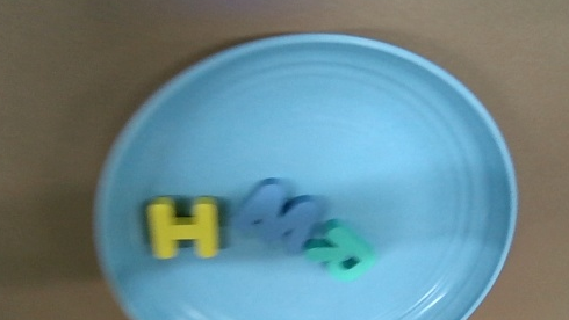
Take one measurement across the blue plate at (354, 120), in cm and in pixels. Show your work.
True size ≈ 19.3 cm
Opposite edges: (95, 211), (516, 211)
Size in the image = 516 − 95 = 421 px
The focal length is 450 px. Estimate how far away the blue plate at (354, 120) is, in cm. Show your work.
Depth = focal length × true size ÷ size in the image = 450 × 19.3 ÷ 421 = 20.6 cm
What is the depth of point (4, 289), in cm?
23.5
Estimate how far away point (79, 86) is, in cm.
19.0
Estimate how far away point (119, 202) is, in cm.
19.9
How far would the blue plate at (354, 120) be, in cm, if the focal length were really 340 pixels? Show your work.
Depth = focal length × true size ÷ size in the image = 340 × 19.3 ÷ 421 = 15.6 cm
